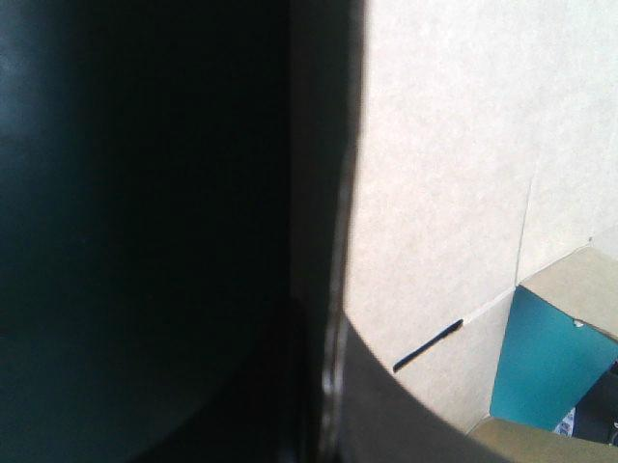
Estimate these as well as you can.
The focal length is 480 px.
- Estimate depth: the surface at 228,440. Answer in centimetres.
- Maybe 6.3 cm.
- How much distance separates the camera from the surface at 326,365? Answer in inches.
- It's 3.4 in away.
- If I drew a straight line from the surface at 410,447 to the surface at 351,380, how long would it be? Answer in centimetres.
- Straight line: 2.0 cm.
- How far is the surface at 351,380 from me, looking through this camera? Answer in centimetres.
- Around 7.9 cm.
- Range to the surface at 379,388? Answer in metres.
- Its depth is about 0.077 m.
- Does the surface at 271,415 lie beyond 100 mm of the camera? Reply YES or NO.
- NO
